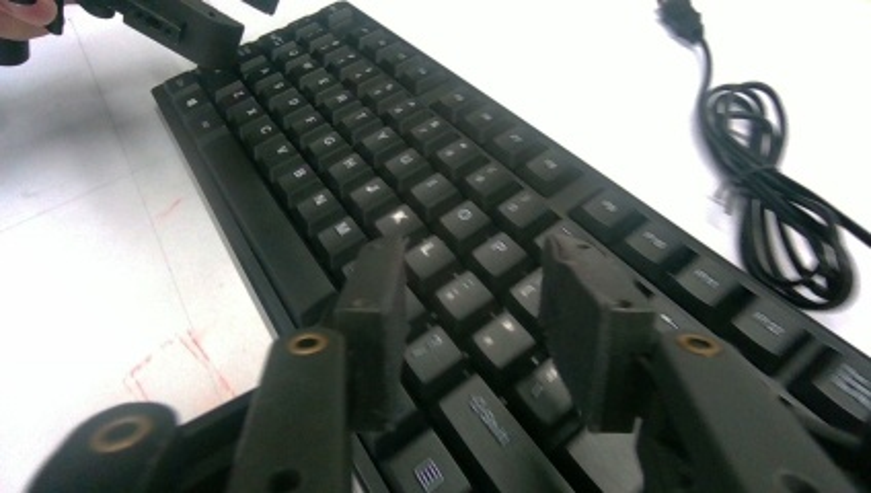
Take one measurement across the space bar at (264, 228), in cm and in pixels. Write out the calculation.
Actual size ~ 1.8 cm
Opposite edges: (246, 240), (287, 215)
Apparent size = sqrt((287 - 246)**2 + (240 - 215)**2) = 48 px
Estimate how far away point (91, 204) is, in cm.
21.4
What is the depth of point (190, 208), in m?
0.206
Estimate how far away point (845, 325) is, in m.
0.143
